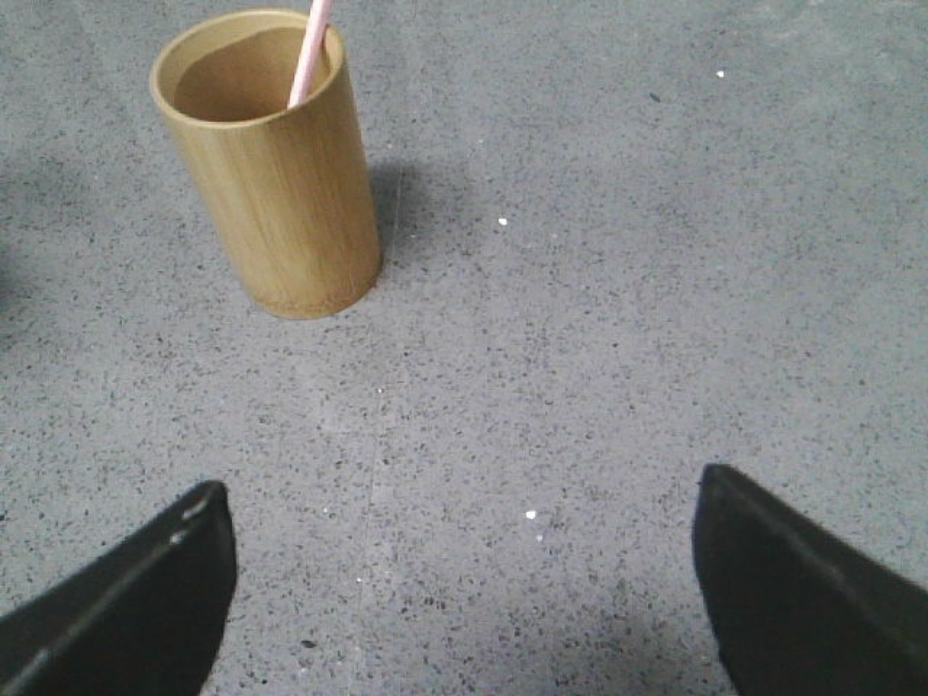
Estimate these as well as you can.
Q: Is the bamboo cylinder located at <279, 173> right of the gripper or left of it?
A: Left.
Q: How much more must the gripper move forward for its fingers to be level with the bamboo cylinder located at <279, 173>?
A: Roughly 203 mm.
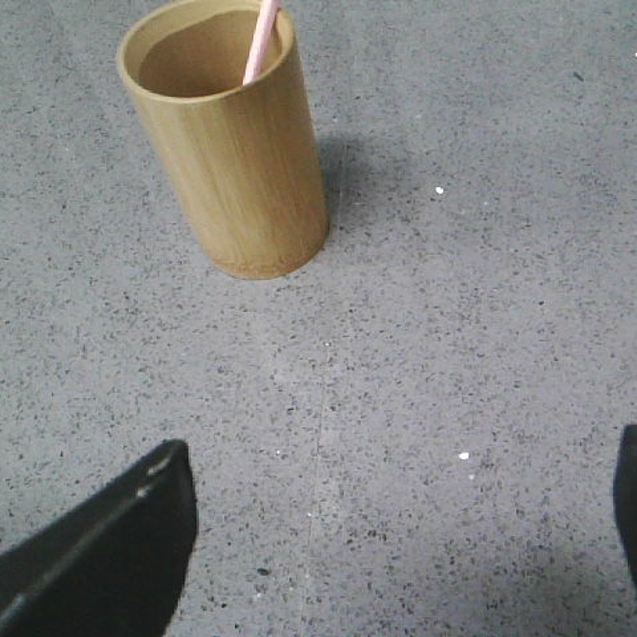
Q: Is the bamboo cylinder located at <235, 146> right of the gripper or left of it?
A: Left.
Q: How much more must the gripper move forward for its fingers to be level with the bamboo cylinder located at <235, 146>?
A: Roughly 206 mm.
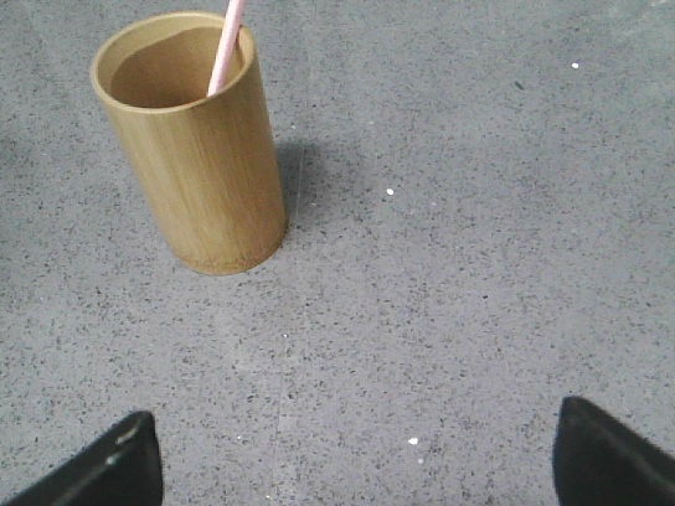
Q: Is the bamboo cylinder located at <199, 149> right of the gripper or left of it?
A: Left.
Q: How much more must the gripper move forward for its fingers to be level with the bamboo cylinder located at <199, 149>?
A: Roughly 204 mm.
